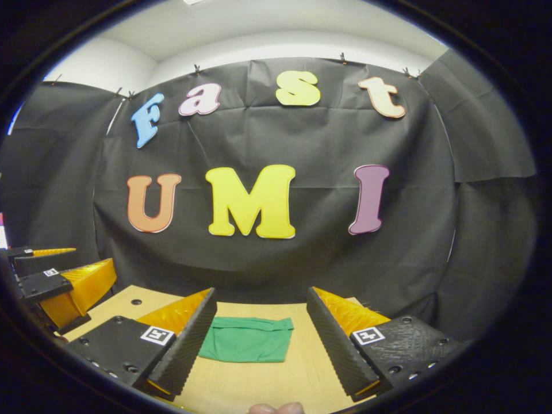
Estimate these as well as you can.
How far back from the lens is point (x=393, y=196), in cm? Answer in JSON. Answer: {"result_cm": 63.3}
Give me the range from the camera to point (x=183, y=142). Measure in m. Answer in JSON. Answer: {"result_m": 0.677}
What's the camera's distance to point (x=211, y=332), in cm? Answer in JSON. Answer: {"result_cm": 44.3}
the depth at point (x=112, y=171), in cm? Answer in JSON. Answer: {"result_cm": 67.4}
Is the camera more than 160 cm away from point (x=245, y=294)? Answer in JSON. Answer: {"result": false}
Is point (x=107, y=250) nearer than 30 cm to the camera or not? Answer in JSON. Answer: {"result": false}
